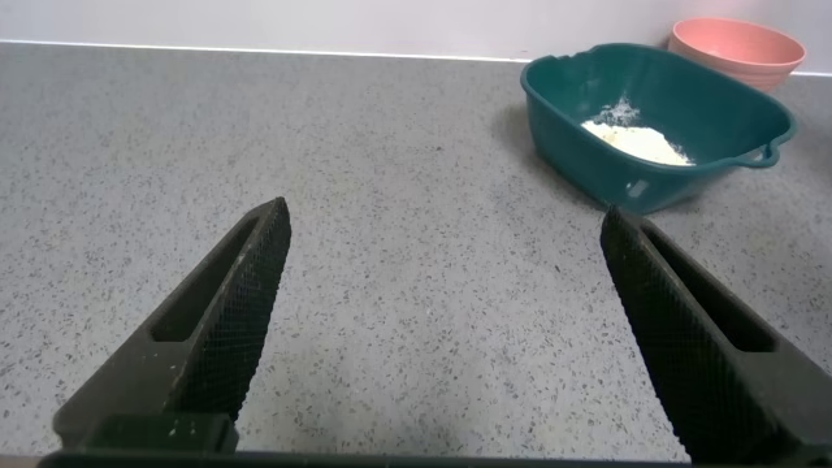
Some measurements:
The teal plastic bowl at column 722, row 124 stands 8 centimetres high.
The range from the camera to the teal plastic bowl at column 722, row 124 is 42 centimetres.
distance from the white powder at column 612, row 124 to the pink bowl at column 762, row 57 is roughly 24 centimetres
